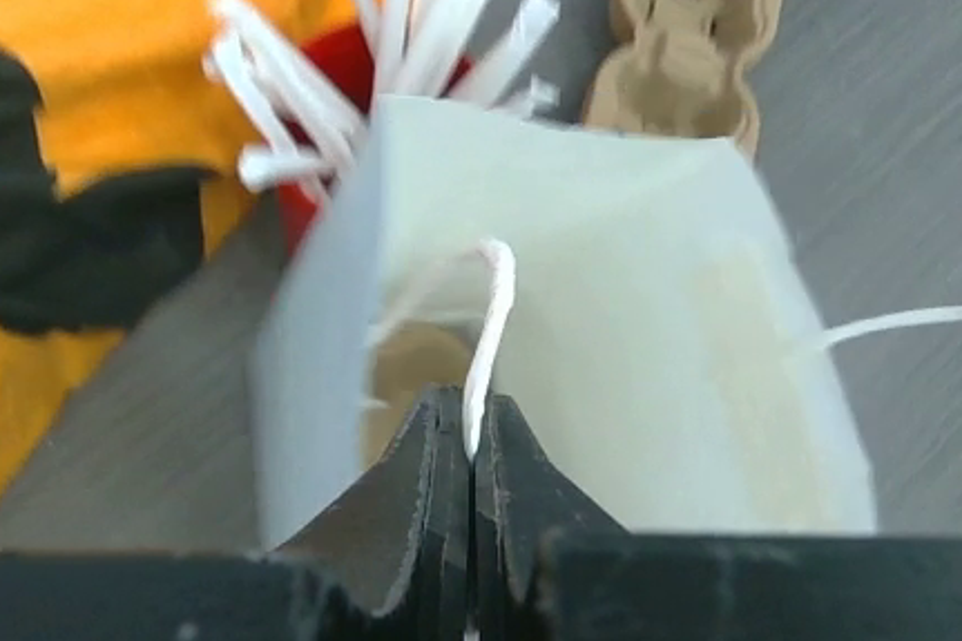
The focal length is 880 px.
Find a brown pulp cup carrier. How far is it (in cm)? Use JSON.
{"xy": [695, 7], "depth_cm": 59.7}
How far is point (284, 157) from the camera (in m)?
0.369
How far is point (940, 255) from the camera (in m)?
0.602
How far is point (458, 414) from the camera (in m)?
0.126
